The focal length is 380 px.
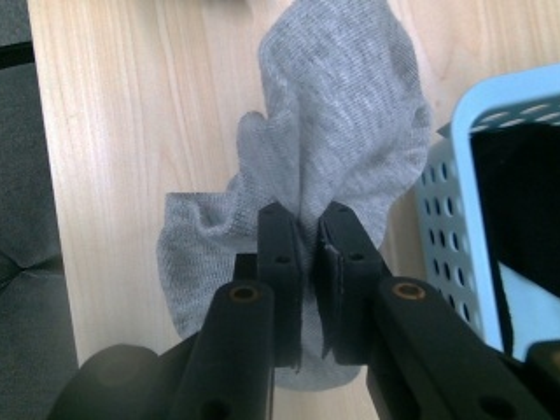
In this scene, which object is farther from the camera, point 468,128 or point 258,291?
point 468,128

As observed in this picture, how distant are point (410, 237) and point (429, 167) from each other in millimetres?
48

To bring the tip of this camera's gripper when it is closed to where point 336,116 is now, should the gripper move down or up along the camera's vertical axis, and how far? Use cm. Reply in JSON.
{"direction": "up", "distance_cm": 3.1}

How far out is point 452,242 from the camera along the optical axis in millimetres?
165

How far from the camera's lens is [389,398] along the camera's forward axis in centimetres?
6.8

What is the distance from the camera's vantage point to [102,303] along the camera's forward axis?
0.22m

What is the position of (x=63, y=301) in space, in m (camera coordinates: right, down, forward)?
(-0.199, 0.085, 0.344)

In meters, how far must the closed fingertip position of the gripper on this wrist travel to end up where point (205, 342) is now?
0.06

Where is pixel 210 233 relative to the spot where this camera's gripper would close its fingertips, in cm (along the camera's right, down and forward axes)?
(-3.1, 0.2, 2.8)

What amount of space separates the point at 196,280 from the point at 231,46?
147 mm

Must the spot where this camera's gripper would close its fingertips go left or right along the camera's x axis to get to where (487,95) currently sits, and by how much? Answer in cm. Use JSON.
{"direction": "right", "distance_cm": 6.7}

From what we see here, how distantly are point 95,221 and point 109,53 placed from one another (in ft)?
0.34

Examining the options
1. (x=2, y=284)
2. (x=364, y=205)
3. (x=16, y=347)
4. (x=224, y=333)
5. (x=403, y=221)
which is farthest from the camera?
(x=2, y=284)

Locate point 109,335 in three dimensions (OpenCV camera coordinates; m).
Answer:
(-0.101, 0.074, 0.222)

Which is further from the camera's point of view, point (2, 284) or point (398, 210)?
point (2, 284)

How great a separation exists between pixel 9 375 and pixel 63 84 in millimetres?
250

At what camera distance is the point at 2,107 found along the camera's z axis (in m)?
0.31

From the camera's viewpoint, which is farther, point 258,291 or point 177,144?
point 177,144

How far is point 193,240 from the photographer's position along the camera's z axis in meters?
0.14

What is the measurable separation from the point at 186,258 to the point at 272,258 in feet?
0.24

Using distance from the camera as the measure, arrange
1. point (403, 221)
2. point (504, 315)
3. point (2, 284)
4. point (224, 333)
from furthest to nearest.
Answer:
1. point (2, 284)
2. point (403, 221)
3. point (504, 315)
4. point (224, 333)

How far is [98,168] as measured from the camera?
0.23 meters

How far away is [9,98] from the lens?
308 mm

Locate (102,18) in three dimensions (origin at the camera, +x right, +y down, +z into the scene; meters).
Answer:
(-0.109, -0.117, 0.228)

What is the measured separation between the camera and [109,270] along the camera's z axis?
0.22m

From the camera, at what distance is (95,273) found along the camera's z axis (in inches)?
8.79

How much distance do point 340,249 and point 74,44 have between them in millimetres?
229
